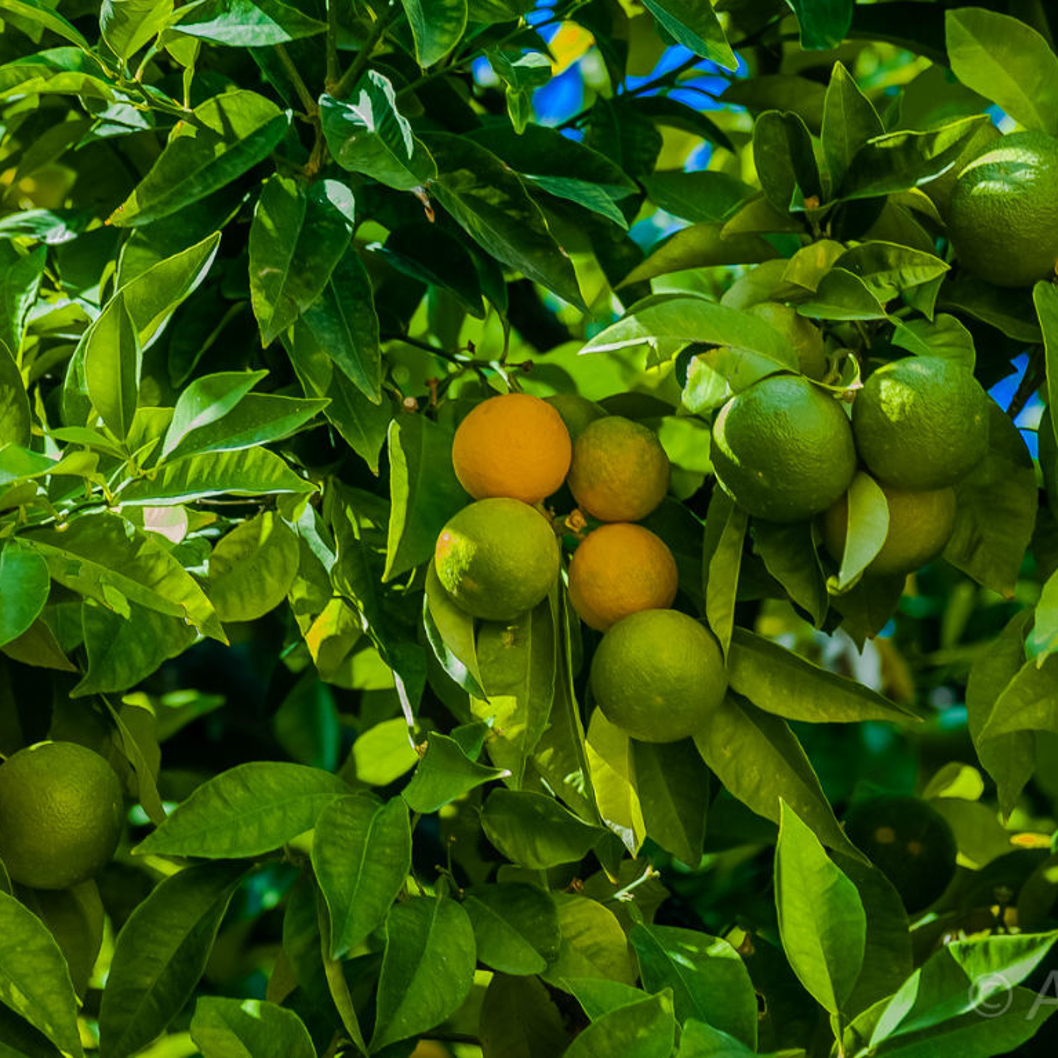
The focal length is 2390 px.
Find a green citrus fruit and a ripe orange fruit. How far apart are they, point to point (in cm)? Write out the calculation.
Green citrus fruit: at (782, 450), depth ≈ 111.3 cm
Ripe orange fruit: at (512, 450), depth ≈ 119.8 cm
Offset in the image plane ≈ 12.6 cm
Depth offset = 119.8 − 111.3 = 8.5 cm
Straight-line distance = √(offset in the image plane² + depth offset²) = √(12.6² + 8.5²) = 15.2 cm
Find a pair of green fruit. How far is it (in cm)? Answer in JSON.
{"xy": [880, 433], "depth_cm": 112.7}
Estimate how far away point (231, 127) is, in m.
1.21
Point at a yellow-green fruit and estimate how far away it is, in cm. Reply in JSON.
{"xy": [57, 815], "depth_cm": 118.4}
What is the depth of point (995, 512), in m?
1.22
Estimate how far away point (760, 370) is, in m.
1.16
